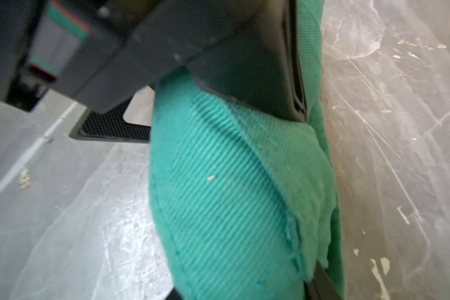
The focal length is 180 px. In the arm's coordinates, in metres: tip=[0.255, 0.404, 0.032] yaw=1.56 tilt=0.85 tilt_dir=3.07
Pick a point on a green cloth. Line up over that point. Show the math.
Green cloth: at (227, 159)
Spot straight below the gripper: (245, 236)
Offset right in the picture ≈ -0.010 m
Offset up in the picture ≈ 0.026 m
Picture right, in the arm's axes = (cos(yaw), sin(yaw)) = (cos(1.56), sin(1.56)) = (0.011, 1.000)
Picture up, in the arm's axes = (-sin(yaw), cos(yaw)) = (-1.000, 0.011)
Move = offset right · picture right + offset up · picture up = -0.010 · (0.011, 1.000) + 0.026 · (-1.000, 0.011) = (-0.026, -0.010) m
New position = tip + move = (0.255, 0.404) + (-0.026, -0.010) = (0.229, 0.394) m
Length of the move = √((-0.026)² + (-0.010)²) = 0.028 m
Lined up before the move (within 0.02 m)? 0.028 ≥ 0.02, so no
